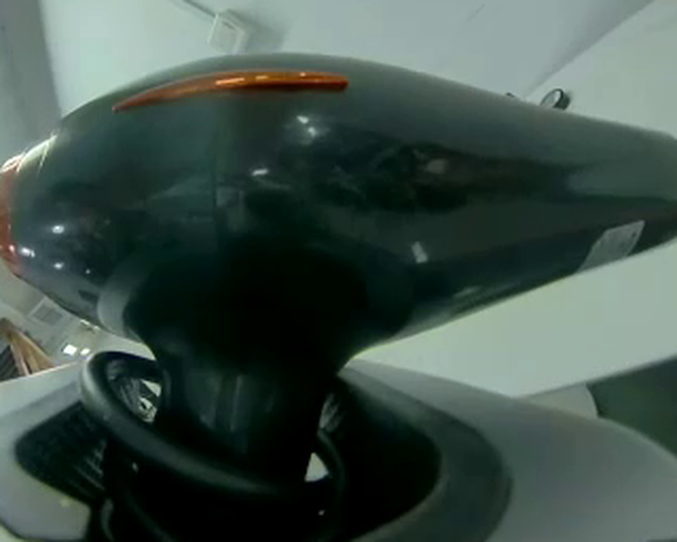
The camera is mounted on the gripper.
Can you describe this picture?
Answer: A dark hair dryer with orange trim fills the view, standing with its narrow end to the right in a grey and black holder in a pale room.
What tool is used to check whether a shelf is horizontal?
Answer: a spirit level
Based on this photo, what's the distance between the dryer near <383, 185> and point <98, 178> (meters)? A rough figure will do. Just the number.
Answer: 0.06
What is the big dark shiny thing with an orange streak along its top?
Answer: a hair dryer
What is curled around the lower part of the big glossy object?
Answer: a thick black loop, like a cord
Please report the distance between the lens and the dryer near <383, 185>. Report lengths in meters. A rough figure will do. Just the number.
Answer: 0.07
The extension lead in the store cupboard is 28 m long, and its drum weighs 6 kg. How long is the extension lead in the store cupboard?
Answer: The extension lead is 28 m long.
